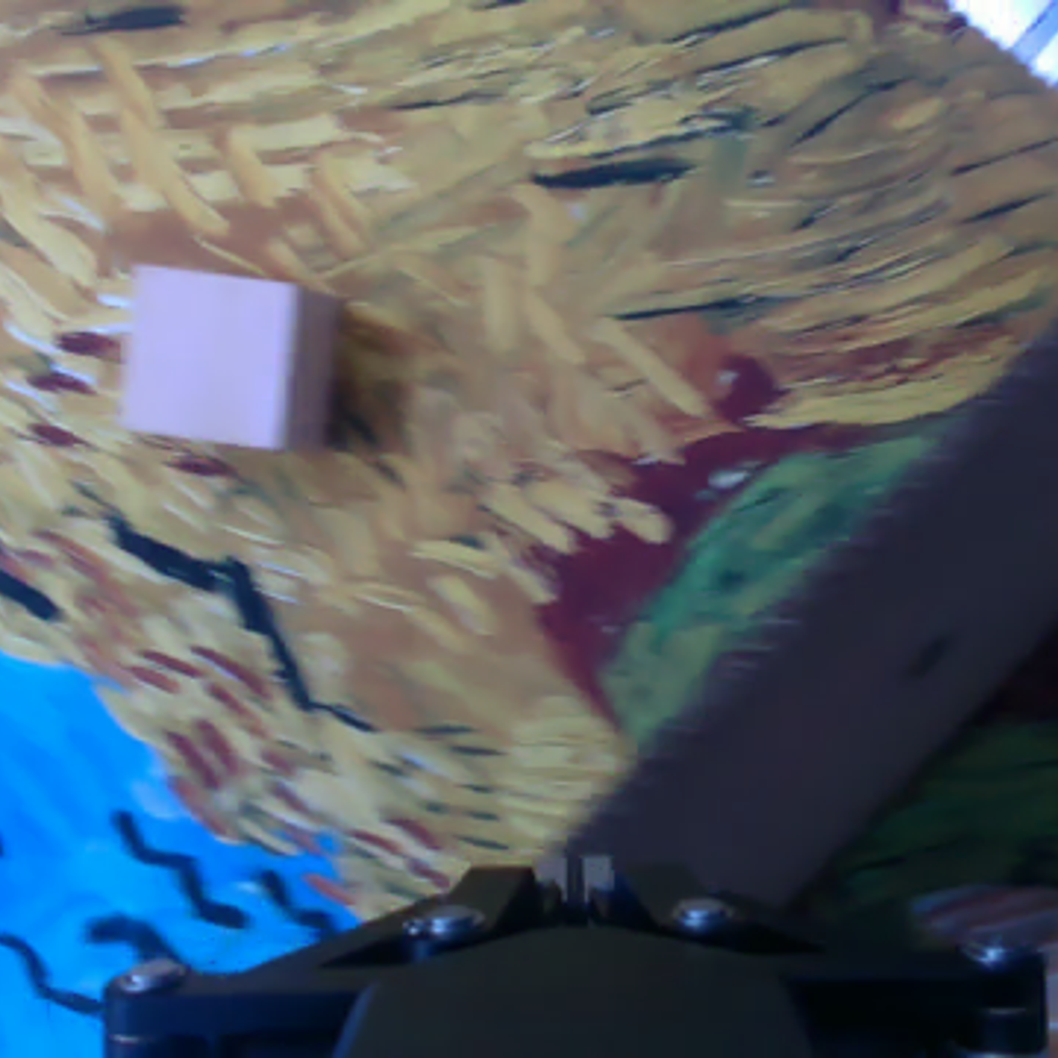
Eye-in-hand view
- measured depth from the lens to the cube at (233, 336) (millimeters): 476
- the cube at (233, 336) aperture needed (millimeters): 75
